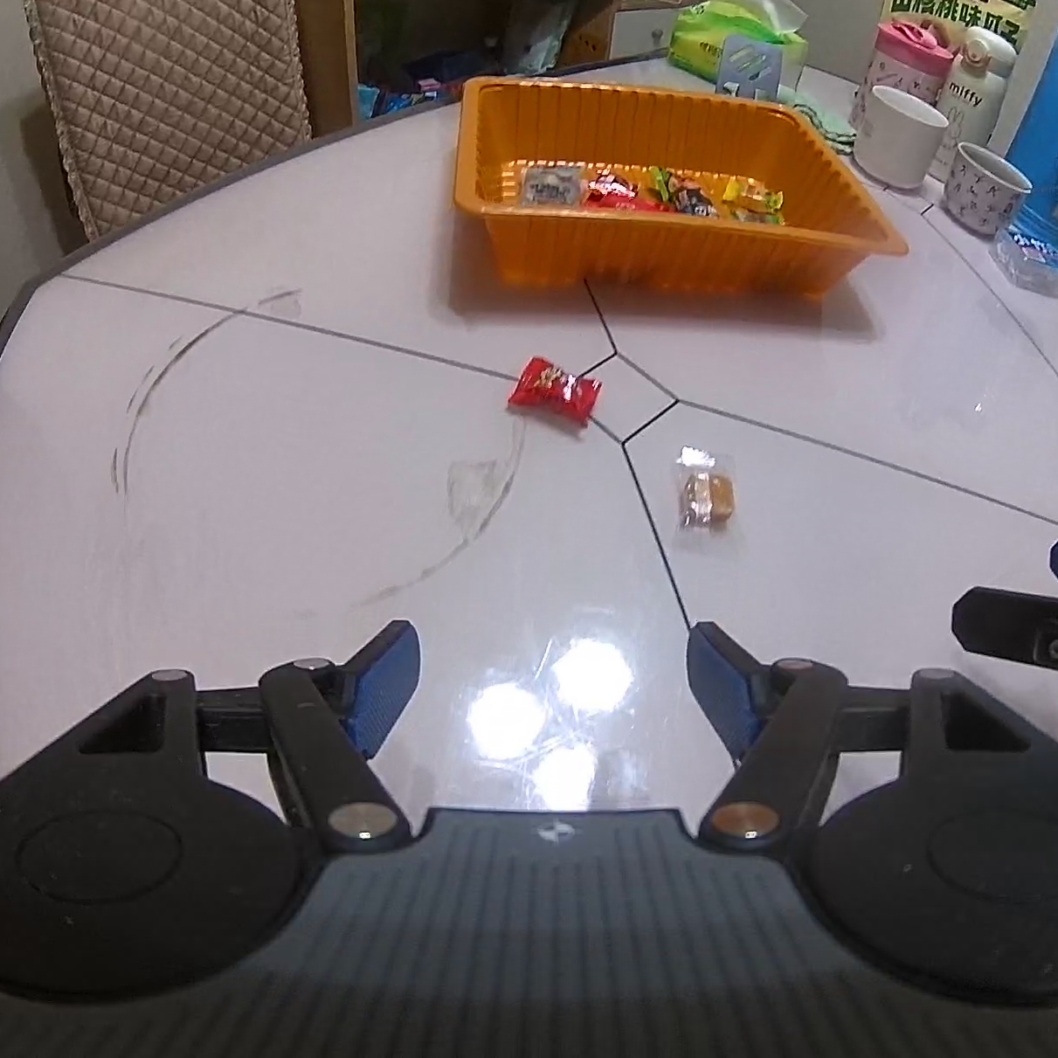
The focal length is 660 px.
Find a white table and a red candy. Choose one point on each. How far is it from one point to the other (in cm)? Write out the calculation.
White table: at (223, 465), depth ≈ 29.3 cm
Red candy: at (555, 388), depth ≈ 31.4 cm
Offset across the image ≈ 16.7 cm
Depth offset = 31.4 − 29.3 = 2.1 cm
Straight-line distance = √(offset across the image² + depth offset²) = √(16.7² + 2.1²) = 16.8 cm
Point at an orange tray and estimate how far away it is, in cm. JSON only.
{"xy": [852, 194], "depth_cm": 38.6}
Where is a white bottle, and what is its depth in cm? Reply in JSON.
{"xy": [976, 85], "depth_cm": 48.2}
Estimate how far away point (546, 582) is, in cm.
27.4
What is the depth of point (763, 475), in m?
0.317
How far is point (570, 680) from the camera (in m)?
0.249
